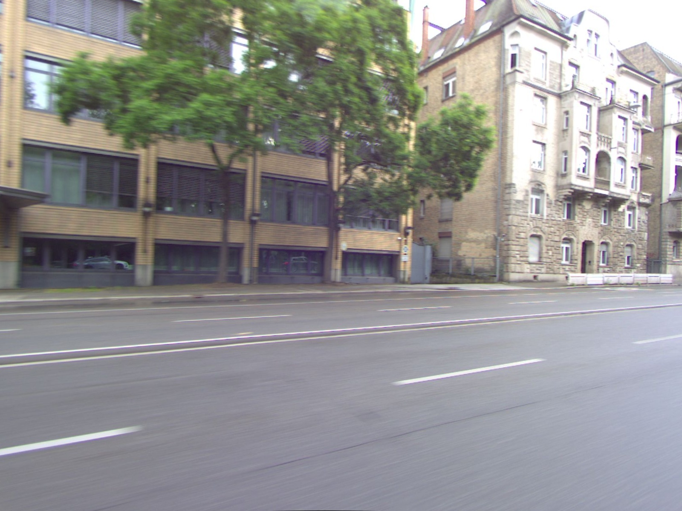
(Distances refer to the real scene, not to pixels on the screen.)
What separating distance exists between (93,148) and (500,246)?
26414 millimetres

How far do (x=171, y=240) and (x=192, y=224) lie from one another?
144cm

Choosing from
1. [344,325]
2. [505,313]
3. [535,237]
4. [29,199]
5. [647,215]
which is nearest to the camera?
[344,325]

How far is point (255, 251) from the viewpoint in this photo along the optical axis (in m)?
25.3

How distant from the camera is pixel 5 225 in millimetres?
18933

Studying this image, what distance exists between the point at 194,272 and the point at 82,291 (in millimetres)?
8929

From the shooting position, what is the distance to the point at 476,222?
3278 cm

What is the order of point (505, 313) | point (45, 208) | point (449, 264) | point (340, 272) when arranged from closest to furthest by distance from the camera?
1. point (505, 313)
2. point (45, 208)
3. point (340, 272)
4. point (449, 264)

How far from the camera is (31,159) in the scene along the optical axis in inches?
788

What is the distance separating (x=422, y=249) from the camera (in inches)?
1406

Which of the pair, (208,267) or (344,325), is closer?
(344,325)

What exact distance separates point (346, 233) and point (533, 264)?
14.4 metres

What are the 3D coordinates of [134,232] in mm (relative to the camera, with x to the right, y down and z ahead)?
(-10918, -1165, 21870)

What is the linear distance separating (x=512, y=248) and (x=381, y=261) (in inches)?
370

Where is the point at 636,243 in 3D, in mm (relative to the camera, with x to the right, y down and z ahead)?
(27083, -1012, 39524)

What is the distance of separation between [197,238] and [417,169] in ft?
41.8

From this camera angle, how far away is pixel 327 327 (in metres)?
8.49

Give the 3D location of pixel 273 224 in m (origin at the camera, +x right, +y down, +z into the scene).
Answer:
(-4.21, -1.86, 25.99)

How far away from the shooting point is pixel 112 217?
70.1 feet

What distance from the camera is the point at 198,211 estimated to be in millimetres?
23852

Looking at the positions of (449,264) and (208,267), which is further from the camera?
(449,264)

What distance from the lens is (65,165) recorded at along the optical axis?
2077 centimetres

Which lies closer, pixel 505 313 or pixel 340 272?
pixel 505 313
